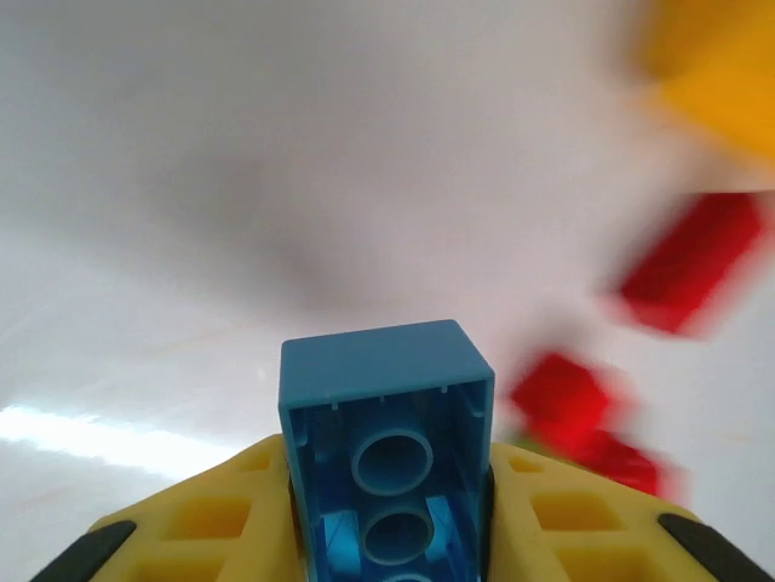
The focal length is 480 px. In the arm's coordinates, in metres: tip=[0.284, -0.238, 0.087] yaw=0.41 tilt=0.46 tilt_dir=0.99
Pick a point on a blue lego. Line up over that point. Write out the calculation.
Blue lego: pixel (385, 409)
Where the gripper would land: (396, 467)
Offset right in the picture ~ -0.006 m
Offset up in the picture ~ 0.019 m
Picture right, in the arm's axes = (cos(yaw), sin(yaw)) = (cos(0.41), sin(0.41)) = (0.917, 0.399)
Picture up, in the arm's axes = (-sin(yaw), cos(yaw)) = (-0.399, 0.917)
Move = offset right * picture right + offset up * picture up = -0.006 * (0.917, 0.399) + 0.019 * (-0.399, 0.917) = (-0.013, 0.015) m
Target = tip + move = (0.284, -0.238) + (-0.013, 0.015) = (0.271, -0.223) m
Distance to move = sqrt((-0.013)**2 + 0.015**2) = 0.01985 m
Lined up before the move (within 0.02 m)? 0.01985 < 0.02, so yes
